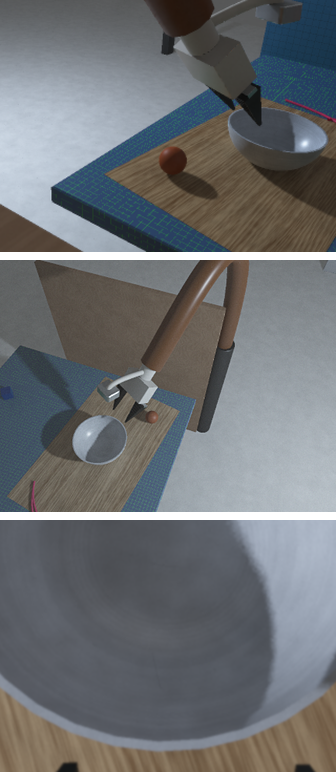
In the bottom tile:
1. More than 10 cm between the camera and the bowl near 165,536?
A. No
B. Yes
B.
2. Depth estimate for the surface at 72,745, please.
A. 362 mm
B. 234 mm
B.
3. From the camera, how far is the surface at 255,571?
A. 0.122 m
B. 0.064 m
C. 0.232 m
C.
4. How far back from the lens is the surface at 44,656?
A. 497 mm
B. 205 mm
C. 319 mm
B.
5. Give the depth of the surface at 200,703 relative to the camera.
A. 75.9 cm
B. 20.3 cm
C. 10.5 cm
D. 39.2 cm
B.
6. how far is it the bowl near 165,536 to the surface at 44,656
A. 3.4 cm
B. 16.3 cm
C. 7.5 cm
C.
